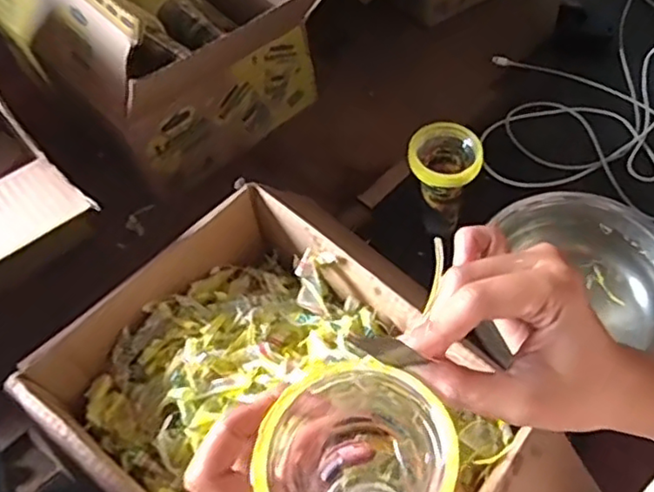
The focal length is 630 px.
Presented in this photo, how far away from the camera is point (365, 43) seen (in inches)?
32.23

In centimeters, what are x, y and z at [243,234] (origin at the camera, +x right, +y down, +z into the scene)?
(-7.5, -1.3, 62.8)

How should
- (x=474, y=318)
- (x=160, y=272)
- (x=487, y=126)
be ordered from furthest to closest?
(x=487, y=126) → (x=160, y=272) → (x=474, y=318)

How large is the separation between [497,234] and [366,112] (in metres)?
0.545

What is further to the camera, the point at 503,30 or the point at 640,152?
the point at 503,30

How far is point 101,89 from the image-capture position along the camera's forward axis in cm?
66.7

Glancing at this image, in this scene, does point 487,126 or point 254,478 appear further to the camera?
point 487,126

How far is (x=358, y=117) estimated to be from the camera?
2.671 feet

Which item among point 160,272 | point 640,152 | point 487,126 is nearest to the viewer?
point 160,272

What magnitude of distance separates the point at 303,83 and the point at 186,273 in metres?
0.313

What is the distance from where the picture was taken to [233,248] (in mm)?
627

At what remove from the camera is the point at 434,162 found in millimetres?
668

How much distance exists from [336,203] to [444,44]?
281mm

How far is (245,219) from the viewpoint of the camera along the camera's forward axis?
625mm

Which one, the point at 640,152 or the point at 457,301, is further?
the point at 640,152

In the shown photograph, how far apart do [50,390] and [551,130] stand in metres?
0.615

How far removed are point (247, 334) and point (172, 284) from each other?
86mm

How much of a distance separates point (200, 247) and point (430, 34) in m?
0.452

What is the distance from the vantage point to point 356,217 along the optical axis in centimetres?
75.4

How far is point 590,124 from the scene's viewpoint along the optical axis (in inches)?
30.97

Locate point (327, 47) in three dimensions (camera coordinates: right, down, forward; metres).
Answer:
(0.001, -0.261, 0.819)

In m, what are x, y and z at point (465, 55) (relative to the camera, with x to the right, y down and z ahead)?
(0.194, -0.269, 0.850)

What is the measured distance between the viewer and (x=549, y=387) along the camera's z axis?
252mm
